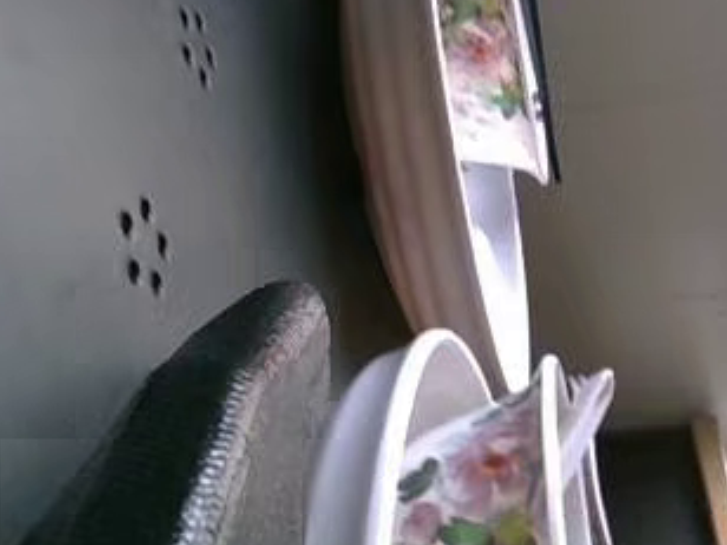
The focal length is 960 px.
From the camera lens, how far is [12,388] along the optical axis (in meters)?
0.132

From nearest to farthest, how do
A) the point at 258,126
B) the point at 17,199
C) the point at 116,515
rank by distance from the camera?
1. the point at 116,515
2. the point at 17,199
3. the point at 258,126

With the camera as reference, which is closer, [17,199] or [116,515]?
[116,515]

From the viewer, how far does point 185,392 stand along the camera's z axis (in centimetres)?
7.6

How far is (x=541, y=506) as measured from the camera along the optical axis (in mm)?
193

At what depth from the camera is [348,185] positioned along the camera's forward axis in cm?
31.5

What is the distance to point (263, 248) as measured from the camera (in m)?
0.240

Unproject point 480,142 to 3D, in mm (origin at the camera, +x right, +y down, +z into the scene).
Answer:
(41, -45, 330)

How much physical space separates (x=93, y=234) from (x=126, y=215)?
1.4 cm

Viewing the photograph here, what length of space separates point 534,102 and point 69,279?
0.207 metres

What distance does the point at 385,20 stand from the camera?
296mm

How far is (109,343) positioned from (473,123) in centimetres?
19.4

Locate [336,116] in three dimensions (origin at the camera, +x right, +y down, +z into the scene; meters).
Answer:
(-0.009, -0.051, 0.316)

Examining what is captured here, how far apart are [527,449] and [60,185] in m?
0.111

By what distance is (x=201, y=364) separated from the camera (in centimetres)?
8.2

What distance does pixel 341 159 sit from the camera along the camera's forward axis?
1.031 feet

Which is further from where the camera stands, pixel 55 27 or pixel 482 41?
pixel 482 41

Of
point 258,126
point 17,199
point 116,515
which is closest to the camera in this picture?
point 116,515

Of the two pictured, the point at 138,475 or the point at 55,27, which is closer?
the point at 138,475

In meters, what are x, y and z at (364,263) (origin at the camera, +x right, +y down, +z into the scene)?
(0.001, -0.003, 0.317)

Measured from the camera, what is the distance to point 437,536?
0.194 m

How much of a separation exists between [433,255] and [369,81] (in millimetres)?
59

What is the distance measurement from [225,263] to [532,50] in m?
0.158
